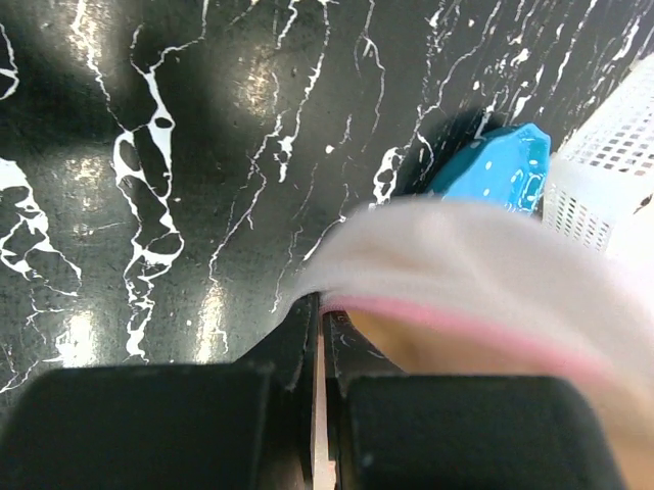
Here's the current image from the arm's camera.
(1) Compared to the surface at (191,329), how much farther from the lens is the surface at (518,203)? Roughly is fine. Answer in a sentence.
Solution: Depth difference is 18cm.
(2) How far away from the viewer does the surface at (82,259) sit? Roughly is fine. Tell me briefly.
Solution: 18cm.
(3) Is the surface at (69,93) nearer the camera than the surface at (469,139) is?
Solution: yes
(4) Determine whether the surface at (479,174) is positioned at a distance of less than 80cm from the camera.
Solution: yes
